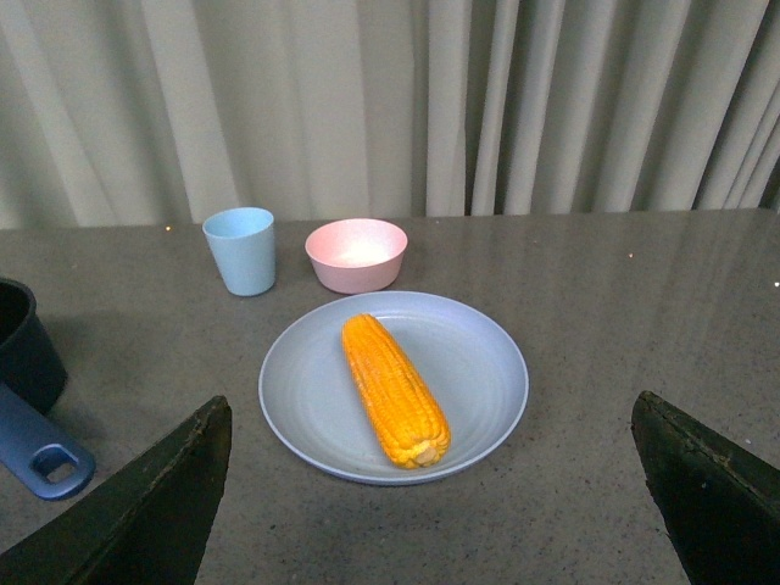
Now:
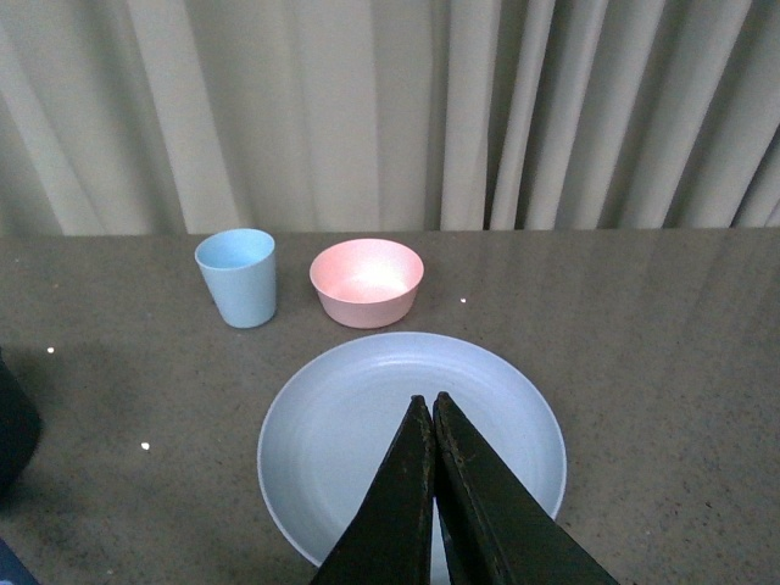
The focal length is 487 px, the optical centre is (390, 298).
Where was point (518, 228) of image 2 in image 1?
[497, 213]
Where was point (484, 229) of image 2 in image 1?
[466, 215]
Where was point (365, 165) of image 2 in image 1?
[354, 155]
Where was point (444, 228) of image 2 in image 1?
[429, 214]
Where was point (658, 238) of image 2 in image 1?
[625, 219]
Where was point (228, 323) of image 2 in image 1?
[232, 292]
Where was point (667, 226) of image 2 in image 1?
[634, 208]
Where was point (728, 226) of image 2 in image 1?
[689, 207]
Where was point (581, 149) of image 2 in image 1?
[551, 138]
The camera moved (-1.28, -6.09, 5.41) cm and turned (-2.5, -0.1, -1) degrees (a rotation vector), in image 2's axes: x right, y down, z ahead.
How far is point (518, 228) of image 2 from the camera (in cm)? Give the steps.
In image 1: (497, 213)
Lens distortion: small
With the camera's turn undone = (497, 213) rotated by (2.5, 0.1, 1) degrees = (500, 193)
Parallax in y = 193 - 228 = -35 px
Pixels from centre = 193 - 298 = -105 px
Depth = (focal length · move down - pixels from centre · move ahead) / parallax = (487 · (-6.09) - (-105) · 5.41) / (-35) = (-2965.83 - (-568.05)) / (-35) = -2397.78 / (-35) = 68.5 cm
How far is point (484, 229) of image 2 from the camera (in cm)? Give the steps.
In image 1: (466, 215)
Lens distortion: small
With the camera's turn undone = (466, 215) rotated by (2.5, 0.1, 1) degrees = (469, 194)
Parallax in y = 194 - 229 = -35 px
Pixels from centre = 194 - 298 = -104 px
Depth = (focal length · move down - pixels from centre · move ahead) / parallax = (487 · (-6.09) - (-104) · 5.41) / (-35) = (-2965.83 - (-562.64)) / (-35) = -2403.19 / (-35) = 68.7 cm
